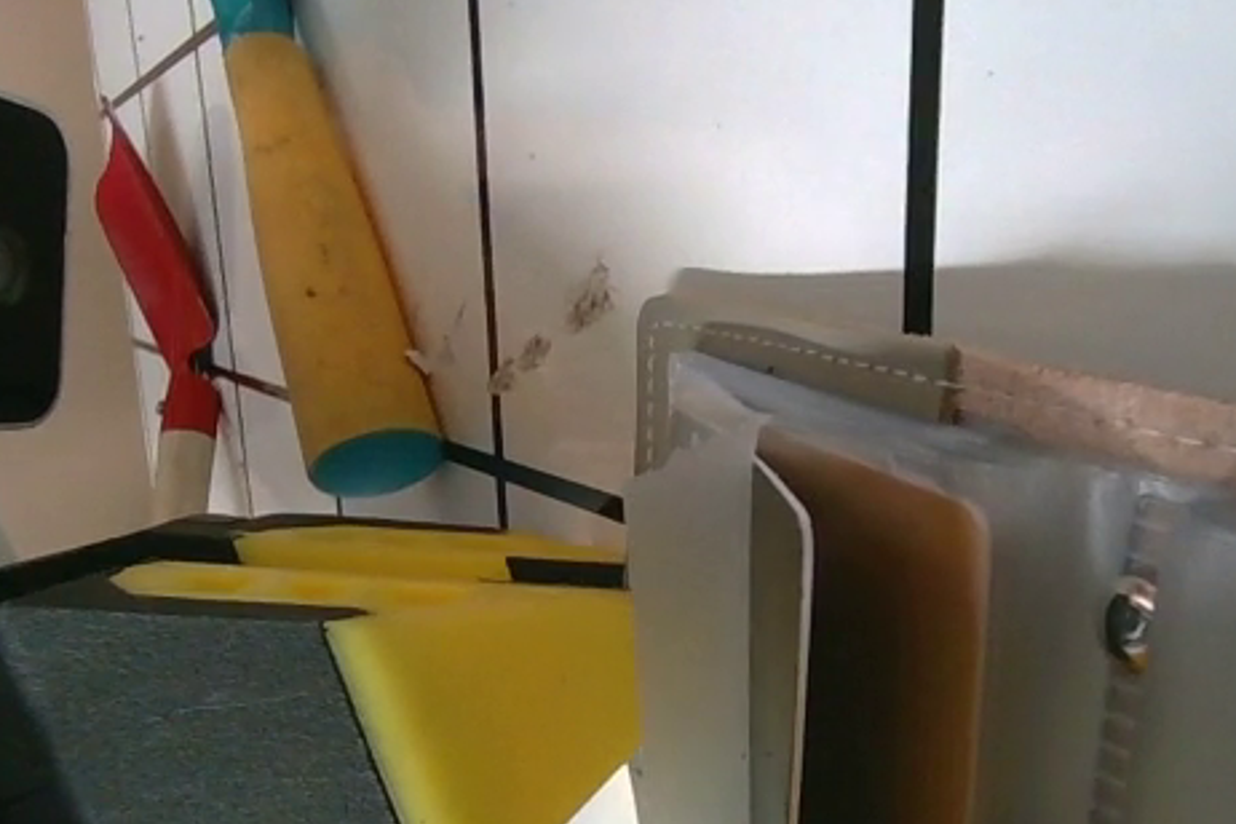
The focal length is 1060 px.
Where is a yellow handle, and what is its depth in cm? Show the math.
Position in the image: (362, 402)
Edges: (263, 276), (377, 248)
Size in the image = sqrt((377 - 263)^2 + (276 - 248)^2) = 117 px
Real size: about 2.2 cm
Depth = focal length * real size / size in the image = 1060 * 2.2 / 117 = 19.9 cm
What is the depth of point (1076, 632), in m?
0.080
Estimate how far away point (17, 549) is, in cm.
53.2
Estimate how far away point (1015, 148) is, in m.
0.092
